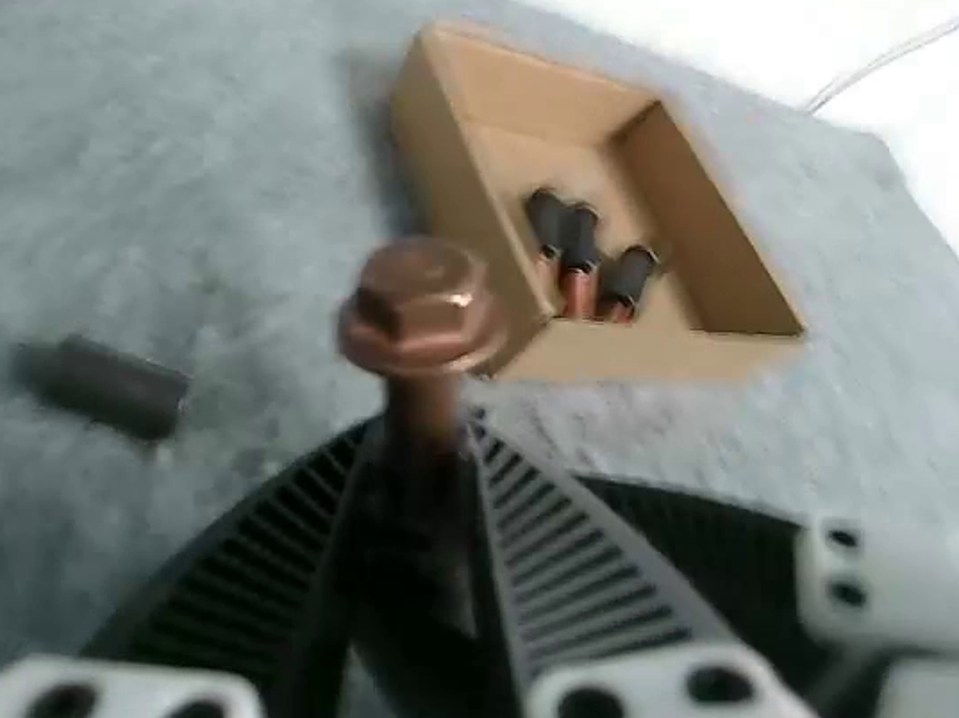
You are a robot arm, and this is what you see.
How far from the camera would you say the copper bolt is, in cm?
around 10 centimetres

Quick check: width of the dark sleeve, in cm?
around 2 centimetres

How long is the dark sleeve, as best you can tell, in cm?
around 5 centimetres

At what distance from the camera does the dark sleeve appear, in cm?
around 20 centimetres

